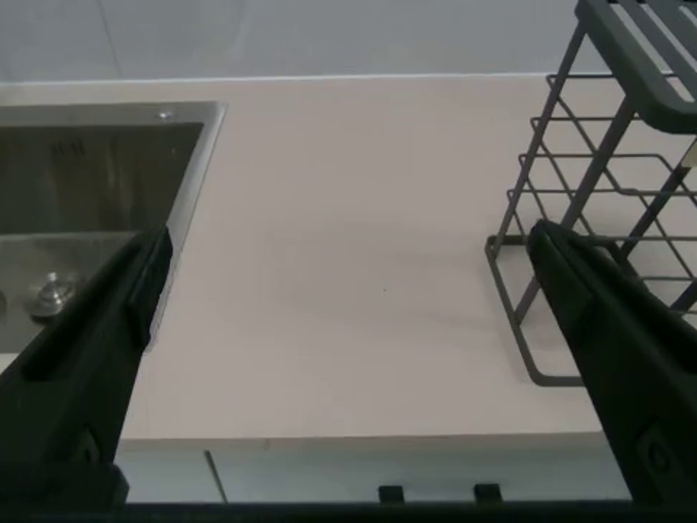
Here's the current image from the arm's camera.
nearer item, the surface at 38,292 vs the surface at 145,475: The surface at 145,475
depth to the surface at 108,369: 0.08 m
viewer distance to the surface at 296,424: 0.31 m
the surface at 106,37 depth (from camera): 0.65 m
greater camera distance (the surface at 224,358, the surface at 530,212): The surface at 530,212
